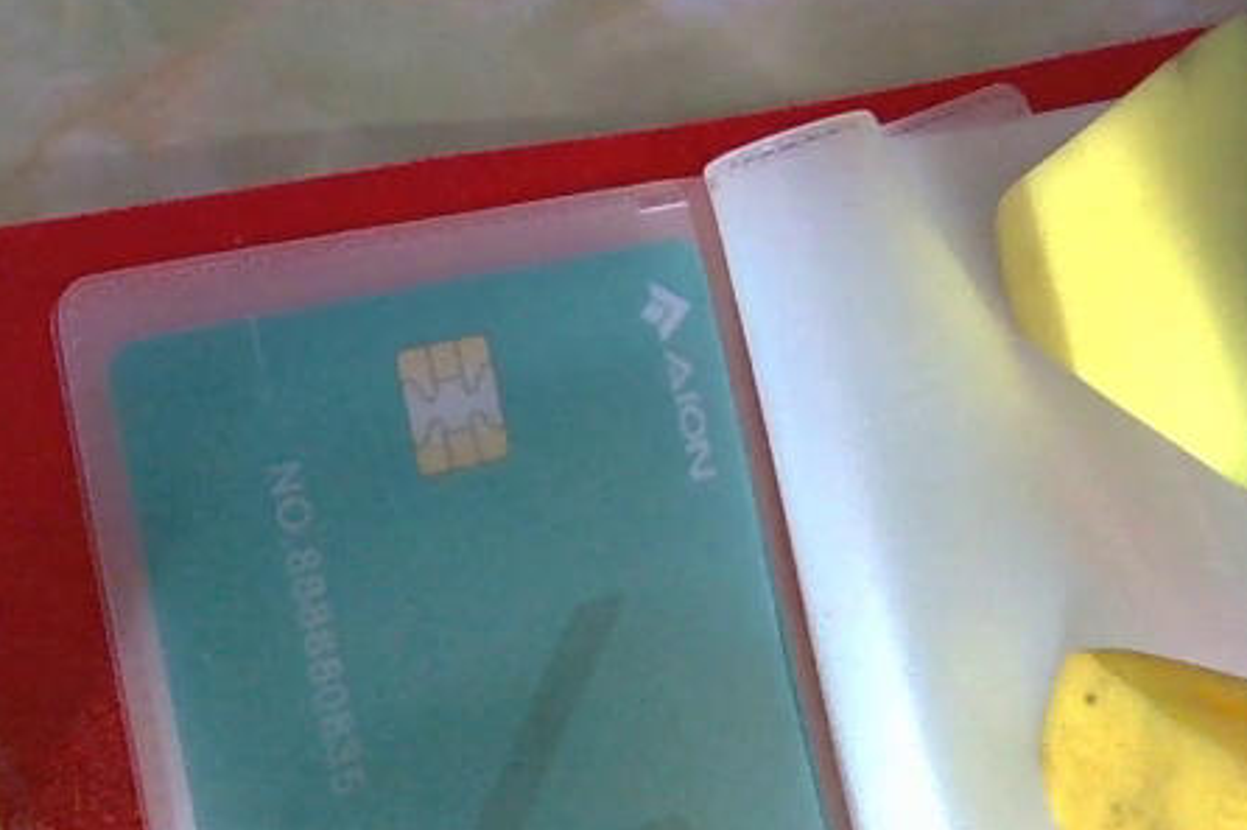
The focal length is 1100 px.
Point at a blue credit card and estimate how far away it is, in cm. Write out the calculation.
Location: (479, 674)
Edges: (177, 712), (773, 598)
Size in pixels = √((773 − 177)² + (712 − 598)²) = 607 px
Physical size ≈ 5.4 cm
Distance = focal length × physical size ÷ size in pixels = 1100 × 5.4 ÷ 607 = 9.8 cm
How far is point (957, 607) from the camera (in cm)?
9.5
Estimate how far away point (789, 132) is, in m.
0.106
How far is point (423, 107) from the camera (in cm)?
11.2
